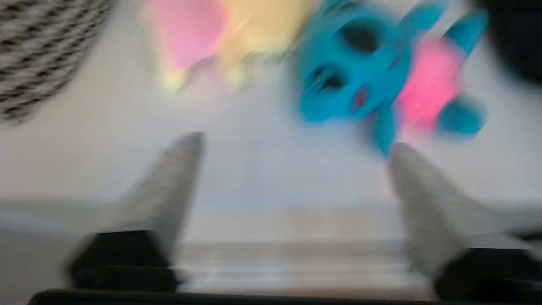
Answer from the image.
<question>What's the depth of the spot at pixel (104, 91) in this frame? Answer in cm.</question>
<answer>about 27.8 centimeters</answer>
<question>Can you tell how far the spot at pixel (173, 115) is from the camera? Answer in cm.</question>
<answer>about 27.2 centimeters</answer>
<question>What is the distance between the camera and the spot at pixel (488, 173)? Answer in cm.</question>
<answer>about 27.2 centimeters</answer>
